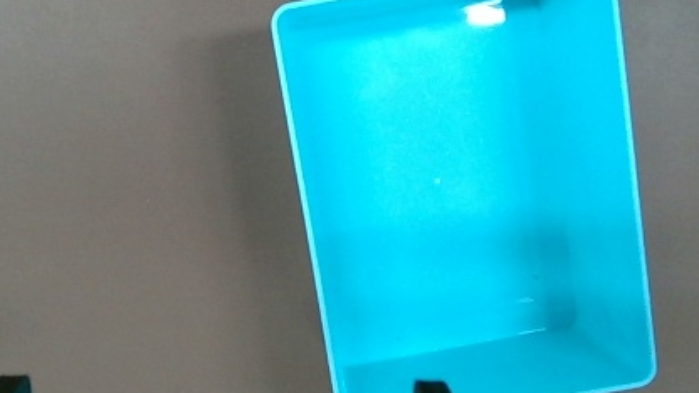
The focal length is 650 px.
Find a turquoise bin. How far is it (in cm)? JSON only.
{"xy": [459, 104], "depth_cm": 55.2}
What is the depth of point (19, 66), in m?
0.540
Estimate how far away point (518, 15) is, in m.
0.545
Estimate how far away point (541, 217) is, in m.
0.562
